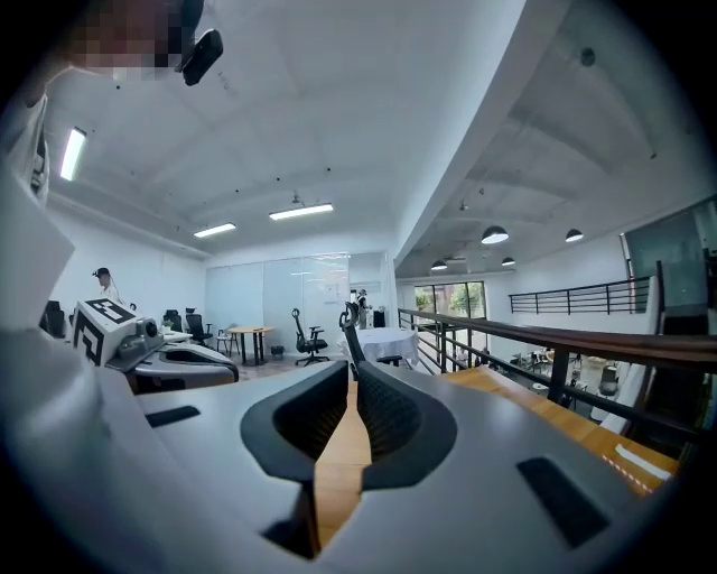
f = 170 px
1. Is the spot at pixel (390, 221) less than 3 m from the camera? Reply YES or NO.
NO.
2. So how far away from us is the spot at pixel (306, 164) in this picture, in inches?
107.3 in.
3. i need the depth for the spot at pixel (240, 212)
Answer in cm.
362.5 cm.
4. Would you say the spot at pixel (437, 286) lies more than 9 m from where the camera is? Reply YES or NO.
NO.
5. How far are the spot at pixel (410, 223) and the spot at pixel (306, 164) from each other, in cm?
223.6 cm.
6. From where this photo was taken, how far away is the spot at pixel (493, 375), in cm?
68.7 cm.
